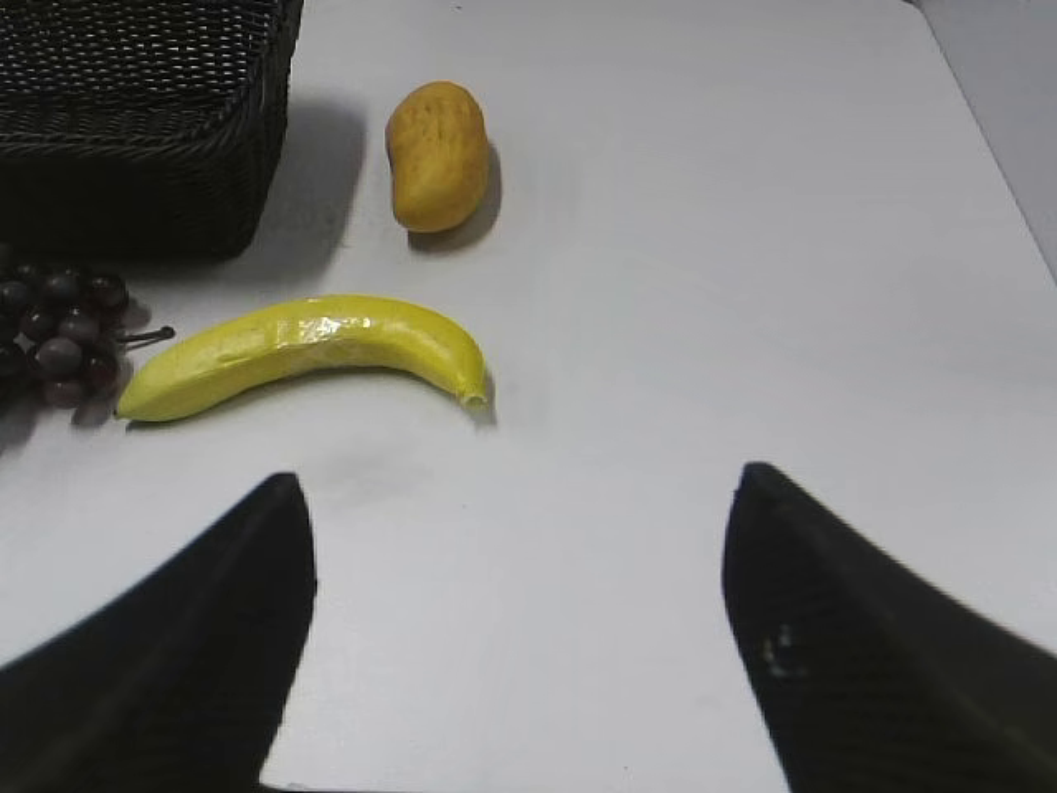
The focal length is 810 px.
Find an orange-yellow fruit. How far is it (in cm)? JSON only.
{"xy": [436, 154], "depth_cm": 42.7}
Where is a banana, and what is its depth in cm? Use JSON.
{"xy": [304, 351], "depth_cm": 37.4}
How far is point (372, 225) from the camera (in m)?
0.462
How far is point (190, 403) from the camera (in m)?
0.376
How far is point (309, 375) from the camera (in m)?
0.397
